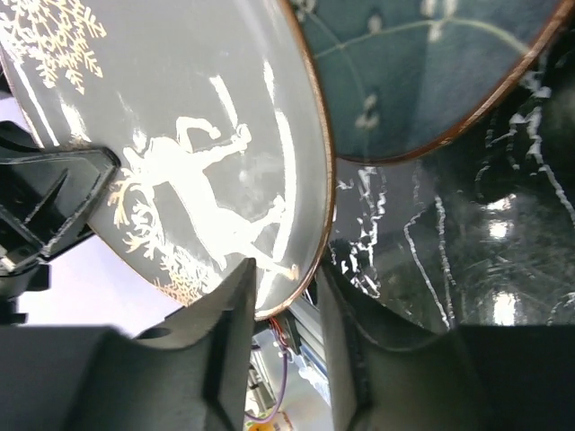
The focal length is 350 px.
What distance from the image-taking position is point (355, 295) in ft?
0.33

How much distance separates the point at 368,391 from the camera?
62 mm

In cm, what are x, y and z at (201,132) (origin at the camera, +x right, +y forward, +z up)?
(-4.0, 15.6, 3.9)

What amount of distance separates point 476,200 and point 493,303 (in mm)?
47

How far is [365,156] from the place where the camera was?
0.504 feet

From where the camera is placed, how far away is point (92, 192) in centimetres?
21.3

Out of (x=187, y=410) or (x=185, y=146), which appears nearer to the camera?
(x=187, y=410)

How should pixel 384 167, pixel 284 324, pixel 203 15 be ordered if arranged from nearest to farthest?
pixel 203 15
pixel 384 167
pixel 284 324

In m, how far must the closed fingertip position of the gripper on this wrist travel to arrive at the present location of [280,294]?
0.02

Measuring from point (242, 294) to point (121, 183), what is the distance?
14.4 centimetres

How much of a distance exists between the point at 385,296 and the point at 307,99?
0.17m

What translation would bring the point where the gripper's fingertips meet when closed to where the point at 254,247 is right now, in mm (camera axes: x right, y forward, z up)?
(-15, 16, 6)

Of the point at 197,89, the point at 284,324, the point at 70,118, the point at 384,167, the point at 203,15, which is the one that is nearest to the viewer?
the point at 203,15

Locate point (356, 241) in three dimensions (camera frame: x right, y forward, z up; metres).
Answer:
(0.045, 0.242, -0.015)

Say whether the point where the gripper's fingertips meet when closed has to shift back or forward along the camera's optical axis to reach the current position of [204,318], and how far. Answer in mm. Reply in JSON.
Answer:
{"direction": "back", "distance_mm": 66}

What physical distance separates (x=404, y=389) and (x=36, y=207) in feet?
0.82

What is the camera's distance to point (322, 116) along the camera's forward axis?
0.10m

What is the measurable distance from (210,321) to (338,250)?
0.657 feet

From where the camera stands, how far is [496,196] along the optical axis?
13.1 cm

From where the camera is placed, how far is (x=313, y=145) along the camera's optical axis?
0.354ft

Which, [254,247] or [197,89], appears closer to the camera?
[197,89]

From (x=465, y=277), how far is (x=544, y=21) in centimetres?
11.3

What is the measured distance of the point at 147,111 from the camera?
0.17 meters

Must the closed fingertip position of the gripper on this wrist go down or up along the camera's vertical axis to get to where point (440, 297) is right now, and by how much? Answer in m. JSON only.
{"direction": "down", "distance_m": 0.021}

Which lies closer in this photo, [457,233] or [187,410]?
[187,410]

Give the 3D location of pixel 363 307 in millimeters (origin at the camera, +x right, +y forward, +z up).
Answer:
(19, 90, -23)

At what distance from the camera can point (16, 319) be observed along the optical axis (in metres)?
0.31
